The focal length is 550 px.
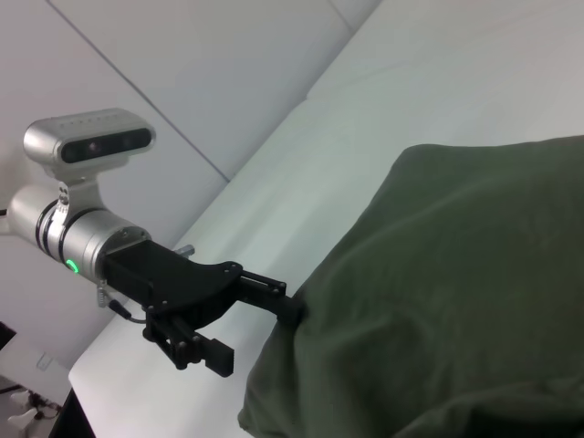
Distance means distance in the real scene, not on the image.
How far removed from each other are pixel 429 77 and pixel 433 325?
44.4cm

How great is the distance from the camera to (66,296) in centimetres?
86.4

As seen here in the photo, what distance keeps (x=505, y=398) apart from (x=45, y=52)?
83.0 cm

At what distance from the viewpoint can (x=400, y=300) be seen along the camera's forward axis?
311 millimetres

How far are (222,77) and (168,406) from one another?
2.021 feet

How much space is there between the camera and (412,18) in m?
0.877

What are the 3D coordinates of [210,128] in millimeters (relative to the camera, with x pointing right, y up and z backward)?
(-152, 164, -971)

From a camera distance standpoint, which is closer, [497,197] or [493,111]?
[497,197]

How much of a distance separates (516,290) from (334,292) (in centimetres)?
12.4

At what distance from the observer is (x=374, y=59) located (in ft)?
2.847

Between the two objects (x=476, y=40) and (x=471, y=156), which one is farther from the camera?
(x=476, y=40)

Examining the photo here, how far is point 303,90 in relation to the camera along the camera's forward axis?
1.049m

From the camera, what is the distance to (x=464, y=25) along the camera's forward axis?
2.296ft

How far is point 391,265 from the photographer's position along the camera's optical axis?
0.332 meters

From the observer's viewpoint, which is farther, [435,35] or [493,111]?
[435,35]

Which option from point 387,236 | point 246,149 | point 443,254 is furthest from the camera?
point 246,149

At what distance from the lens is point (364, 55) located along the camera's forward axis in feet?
3.046

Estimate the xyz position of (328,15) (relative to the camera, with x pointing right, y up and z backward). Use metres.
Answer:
(0.059, 0.396, -1.064)

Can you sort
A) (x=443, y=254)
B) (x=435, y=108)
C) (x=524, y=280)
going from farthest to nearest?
(x=435, y=108) → (x=443, y=254) → (x=524, y=280)

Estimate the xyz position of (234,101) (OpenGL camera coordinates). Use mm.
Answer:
(-112, 214, -988)

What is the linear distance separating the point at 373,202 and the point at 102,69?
633mm

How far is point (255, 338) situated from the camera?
506mm

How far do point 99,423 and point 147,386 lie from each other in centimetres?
7.9
